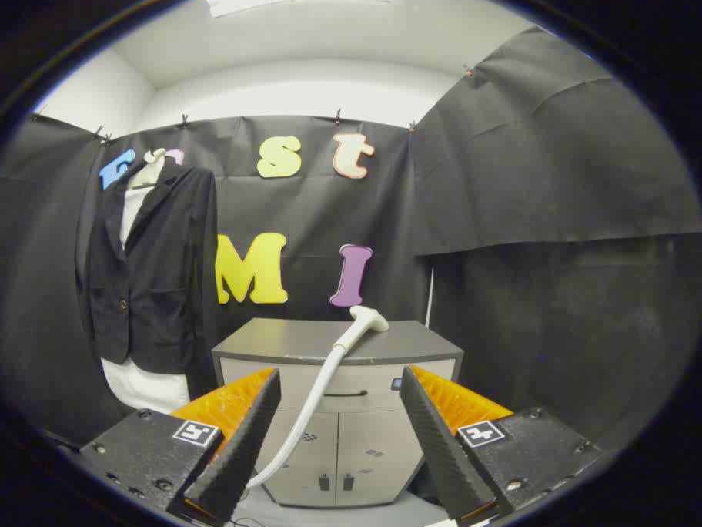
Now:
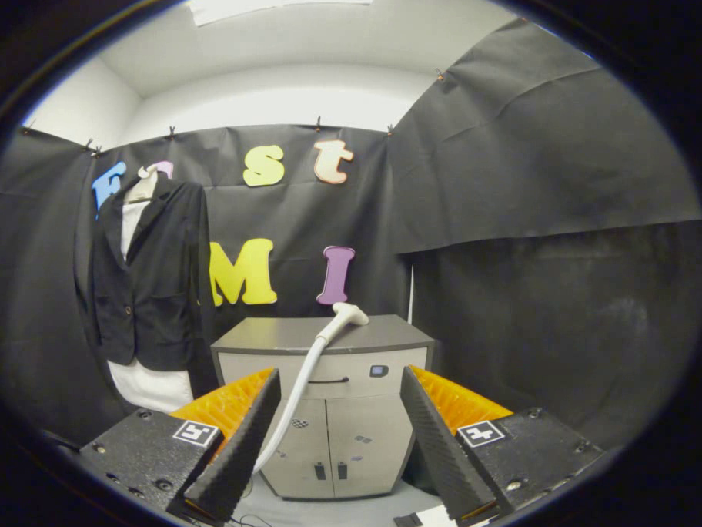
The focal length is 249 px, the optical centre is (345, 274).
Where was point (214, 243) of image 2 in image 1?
[222, 235]
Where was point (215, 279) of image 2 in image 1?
[221, 274]
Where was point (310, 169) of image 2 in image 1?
[328, 162]
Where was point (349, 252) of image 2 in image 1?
[367, 251]
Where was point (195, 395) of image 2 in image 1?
[193, 398]
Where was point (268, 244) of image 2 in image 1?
[280, 239]
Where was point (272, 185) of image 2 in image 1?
[287, 177]
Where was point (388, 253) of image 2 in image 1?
[407, 253]
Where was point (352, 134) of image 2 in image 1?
[372, 128]
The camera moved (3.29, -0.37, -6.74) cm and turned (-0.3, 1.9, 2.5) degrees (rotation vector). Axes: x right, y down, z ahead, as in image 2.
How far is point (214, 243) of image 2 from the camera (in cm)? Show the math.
Match in image 1: (222, 235)
Lens distortion: too large to triangulate
Estimated depth: about 94.1 cm
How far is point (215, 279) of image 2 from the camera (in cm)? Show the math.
Match in image 1: (221, 274)
Lens distortion: too large to triangulate
Estimated depth: about 94.2 cm
